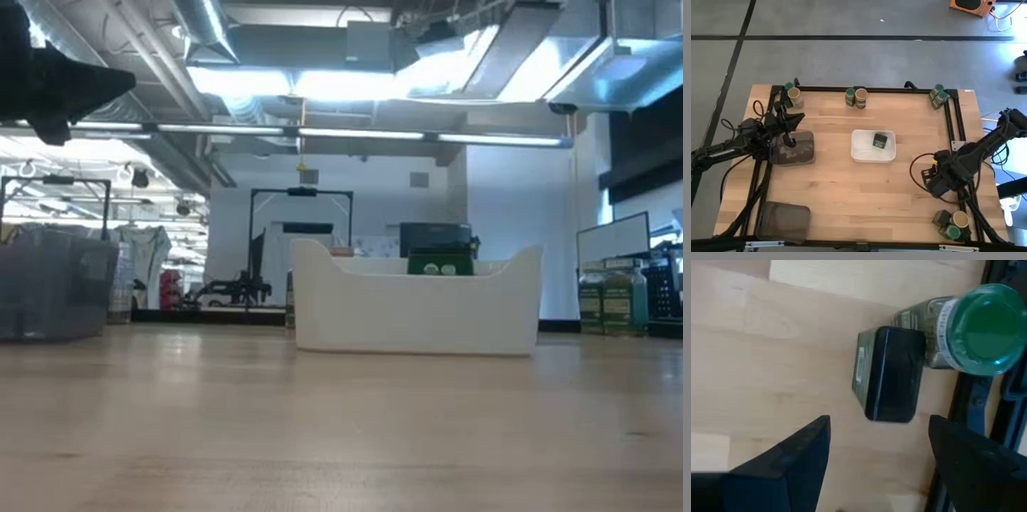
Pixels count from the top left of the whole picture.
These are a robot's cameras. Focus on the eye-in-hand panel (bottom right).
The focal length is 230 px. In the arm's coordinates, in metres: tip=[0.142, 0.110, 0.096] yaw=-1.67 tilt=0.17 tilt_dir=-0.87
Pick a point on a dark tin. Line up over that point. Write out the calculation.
Dark tin: pixel (890, 373)
Spot straight below the gripper: (873, 403)
Offset right in the image ~ 0.010 m
Offset up in the image ~ 0.019 m
Image right, in the arm's axes = (cos(yaw), sin(yaw)) = (cos(-1.67), sin(-1.67)) = (-0.099, -0.995)
Image up, in the arm's axes = (-sin(yaw), cos(yaw)) = (0.995, -0.099)
Move = offset right * image right + offset up * image up = 0.010 * (-0.099, -0.995) + 0.019 * (0.995, -0.099) = (0.018, -0.012) m
Goal = tip + move = (0.142, 0.110) + (0.018, -0.012) = (0.160, 0.098) m
Length of the move = sqrt(0.018**2 + (-0.012)**2) = 0.022 m
Lined up before the move (within 0.02 m)? 0.022 >= 0.02, so no
